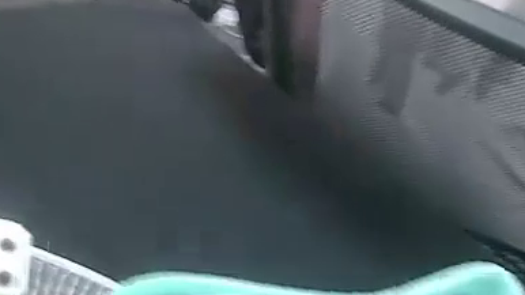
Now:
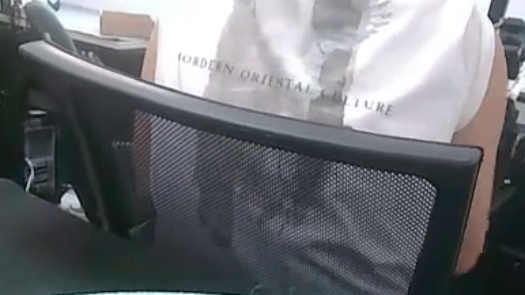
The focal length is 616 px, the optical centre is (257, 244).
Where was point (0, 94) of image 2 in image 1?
out of view
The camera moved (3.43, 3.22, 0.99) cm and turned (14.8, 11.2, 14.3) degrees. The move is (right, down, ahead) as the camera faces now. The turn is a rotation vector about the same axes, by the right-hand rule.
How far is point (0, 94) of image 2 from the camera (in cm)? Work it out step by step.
Match in image 1: out of view, so can't triangulate
Estimated depth ≈ 255.8 cm
